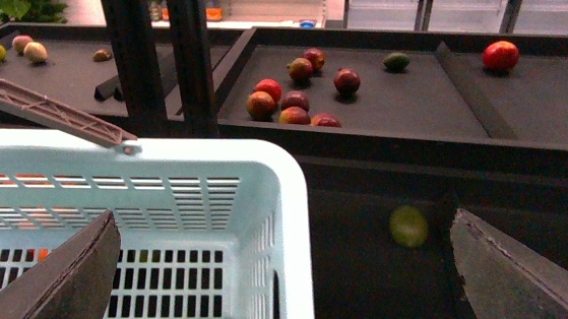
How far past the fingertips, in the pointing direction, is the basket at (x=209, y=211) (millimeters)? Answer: 231 mm
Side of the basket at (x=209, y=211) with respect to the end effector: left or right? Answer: Left
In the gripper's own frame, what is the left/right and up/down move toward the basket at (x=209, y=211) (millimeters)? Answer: Left by 42 mm, then down by 201 mm
